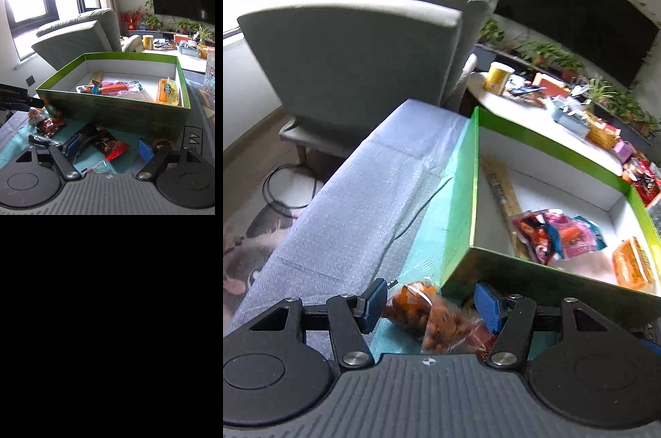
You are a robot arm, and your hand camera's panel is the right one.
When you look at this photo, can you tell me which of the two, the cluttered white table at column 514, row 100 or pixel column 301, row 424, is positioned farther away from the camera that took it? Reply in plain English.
Between the cluttered white table at column 514, row 100 and pixel column 301, row 424, the object deeper in the scene is the cluttered white table at column 514, row 100.

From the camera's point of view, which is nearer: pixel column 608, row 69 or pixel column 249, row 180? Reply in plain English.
Of the two, pixel column 608, row 69 and pixel column 249, row 180, the one nearest the camera is pixel column 249, row 180.

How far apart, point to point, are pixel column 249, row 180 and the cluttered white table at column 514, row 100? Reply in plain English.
The segment joining pixel column 249, row 180 and the cluttered white table at column 514, row 100 has a length of 108.7cm.

